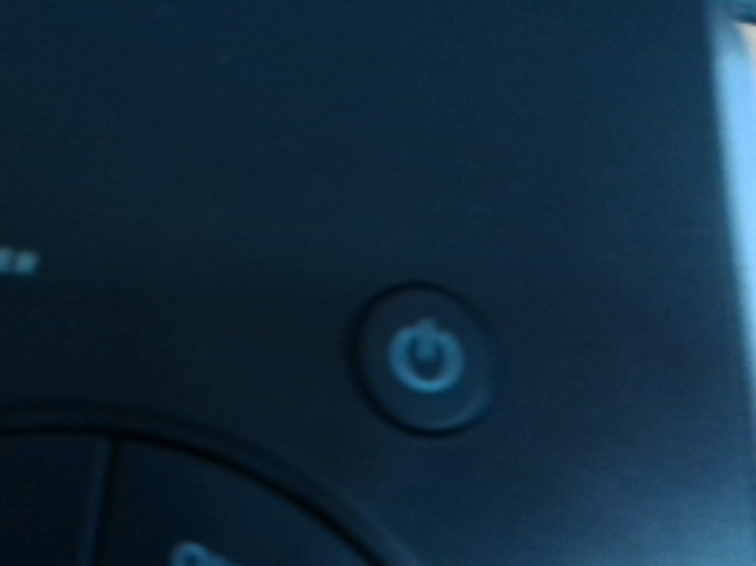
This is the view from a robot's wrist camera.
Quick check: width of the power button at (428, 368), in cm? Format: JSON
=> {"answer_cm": 1.1}
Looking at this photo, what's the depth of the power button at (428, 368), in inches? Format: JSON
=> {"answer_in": 2.8}
